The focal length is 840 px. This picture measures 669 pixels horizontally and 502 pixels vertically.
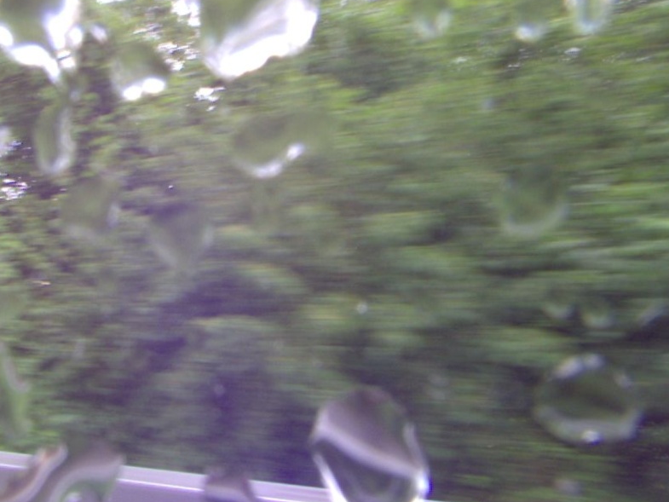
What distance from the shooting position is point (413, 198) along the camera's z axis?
519 cm

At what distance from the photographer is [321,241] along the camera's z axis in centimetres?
457

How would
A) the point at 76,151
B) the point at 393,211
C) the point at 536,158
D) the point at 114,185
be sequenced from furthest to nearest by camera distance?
the point at 76,151 → the point at 114,185 → the point at 536,158 → the point at 393,211

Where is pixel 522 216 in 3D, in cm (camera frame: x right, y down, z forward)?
(103, -18, 496)

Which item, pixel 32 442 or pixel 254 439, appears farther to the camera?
pixel 32 442

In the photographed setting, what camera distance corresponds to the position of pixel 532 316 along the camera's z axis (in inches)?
210

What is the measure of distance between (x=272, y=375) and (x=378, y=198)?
150 cm

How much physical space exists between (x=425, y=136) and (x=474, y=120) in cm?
58

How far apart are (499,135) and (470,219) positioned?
1.89 ft

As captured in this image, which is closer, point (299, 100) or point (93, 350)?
point (299, 100)

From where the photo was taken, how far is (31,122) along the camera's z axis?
334 inches

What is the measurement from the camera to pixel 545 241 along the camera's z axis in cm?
465

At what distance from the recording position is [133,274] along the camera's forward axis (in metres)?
5.61

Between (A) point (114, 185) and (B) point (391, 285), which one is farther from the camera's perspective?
(A) point (114, 185)

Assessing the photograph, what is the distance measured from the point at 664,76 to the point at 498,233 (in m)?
1.62

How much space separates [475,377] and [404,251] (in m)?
0.81

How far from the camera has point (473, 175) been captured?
217 inches

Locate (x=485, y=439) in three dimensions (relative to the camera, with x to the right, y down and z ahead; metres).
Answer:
(0.79, 0.97, 4.60)

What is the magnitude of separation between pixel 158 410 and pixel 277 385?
43.5 inches

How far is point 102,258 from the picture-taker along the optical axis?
21.6 feet

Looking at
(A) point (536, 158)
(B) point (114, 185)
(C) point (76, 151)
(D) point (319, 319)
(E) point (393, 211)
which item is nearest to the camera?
(D) point (319, 319)

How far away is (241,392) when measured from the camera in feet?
16.3

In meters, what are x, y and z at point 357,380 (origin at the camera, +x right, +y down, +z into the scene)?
(0.12, 0.72, 4.89)
